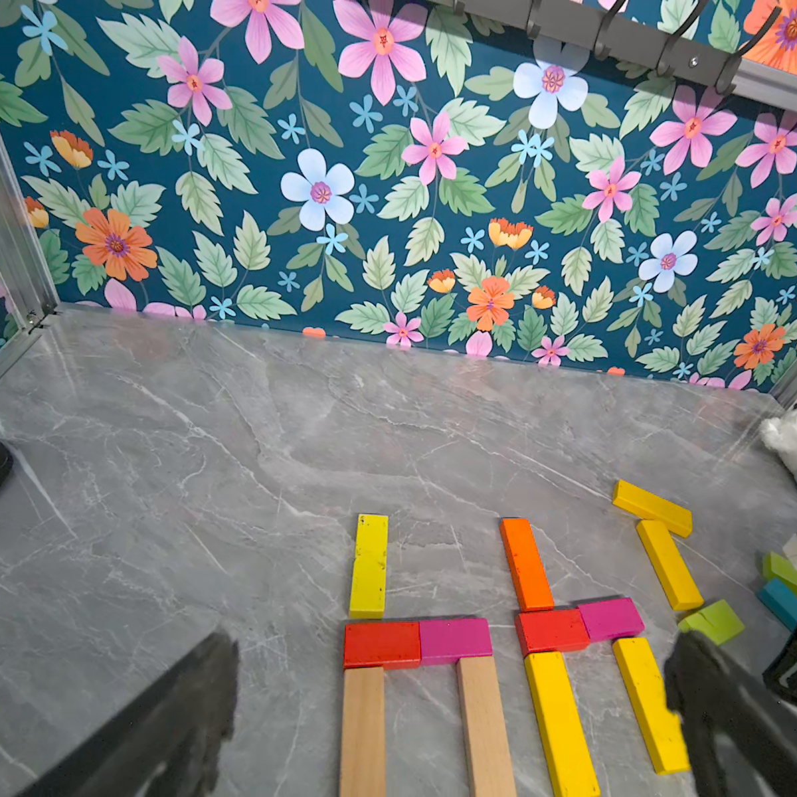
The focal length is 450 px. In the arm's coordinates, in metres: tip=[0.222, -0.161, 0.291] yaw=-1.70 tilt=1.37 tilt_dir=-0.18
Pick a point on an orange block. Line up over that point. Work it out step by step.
Orange block: pixel (534, 596)
Going straight down, the gripper lands: below the picture
Gap right in the picture ≈ 0.135 m
Gap up in the picture ≈ 0.176 m
Picture right, in the arm's axes = (cos(yaw), sin(yaw)) = (cos(-1.70), sin(-1.70)) = (-0.129, -0.992)
Picture up, in the arm's axes = (-sin(yaw), cos(yaw)) = (0.992, -0.129)
Move = gap right × picture right + gap up × picture up = 0.135 × (-0.129, -0.992) + 0.176 × (0.992, -0.129) = (0.157, -0.157) m
Goal = tip + move = (0.222, -0.161) + (0.157, -0.157) = (0.379, -0.318) m
Distance to move = √(0.157² + (-0.157)²) = 0.222 m
Lined up before the move (within 0.02 m)? 0.222 ≥ 0.02, so no
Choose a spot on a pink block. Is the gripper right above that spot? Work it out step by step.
Pink block: pixel (455, 640)
Going straight down, the gripper lands: below the picture
Gap right in the picture ≈ 0.061 m
Gap up in the picture ≈ 0.130 m
Picture right, in the arm's axes = (cos(yaw), sin(yaw)) = (cos(-1.70), sin(-1.70)) = (-0.129, -0.992)
Picture up, in the arm's axes = (-sin(yaw), cos(yaw)) = (0.992, -0.129)
Move = gap right × picture right + gap up × picture up = 0.061 × (-0.129, -0.992) + 0.130 × (0.992, -0.129) = (0.121, -0.077) m
Goal = tip + move = (0.222, -0.161) + (0.121, -0.077) = (0.343, -0.238) m
Distance to move = √(0.121² + (-0.077)²) = 0.143 m
Lined up (within 0.02 m)? 0.143 ≥ 0.02, so no
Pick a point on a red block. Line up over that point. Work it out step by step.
Red block: pixel (384, 645)
Going straight down, the gripper lands: below the picture
Gap right in the picture ≈ 0.004 m
Gap up in the picture ≈ 0.120 m
Picture right, in the arm's axes = (cos(yaw), sin(yaw)) = (cos(-1.70), sin(-1.70)) = (-0.129, -0.992)
Picture up, in the arm's axes = (-sin(yaw), cos(yaw)) = (0.992, -0.129)
Move = gap right × picture right + gap up × picture up = 0.004 × (-0.129, -0.992) + 0.120 × (0.992, -0.129) = (0.119, -0.019) m
Goal = tip + move = (0.222, -0.161) + (0.119, -0.019) = (0.341, -0.180) m
Distance to move = √(0.119² + (-0.019)²) = 0.121 m
Lined up before the move (within 0.02 m)? 0.121 ≥ 0.02, so no
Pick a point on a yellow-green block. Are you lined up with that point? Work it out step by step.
Yellow-green block: pixel (641, 673)
Going straight down, the gripper lands: below the picture
Gap right in the picture ≈ 0.225 m
Gap up in the picture ≈ 0.121 m
Picture right, in the arm's axes = (cos(yaw), sin(yaw)) = (cos(-1.70), sin(-1.70)) = (-0.129, -0.992)
Picture up, in the arm's axes = (-sin(yaw), cos(yaw)) = (0.992, -0.129)
Move = gap right × picture right + gap up × picture up = 0.225 × (-0.129, -0.992) + 0.121 × (0.992, -0.129) = (0.091, -0.239) m
Goal = tip + move = (0.222, -0.161) + (0.091, -0.239) = (0.313, -0.400) m
Distance to move = √(0.091² + (-0.239)²) = 0.256 m
Lined up (within 0.02 m)? 0.256 ≥ 0.02, so no
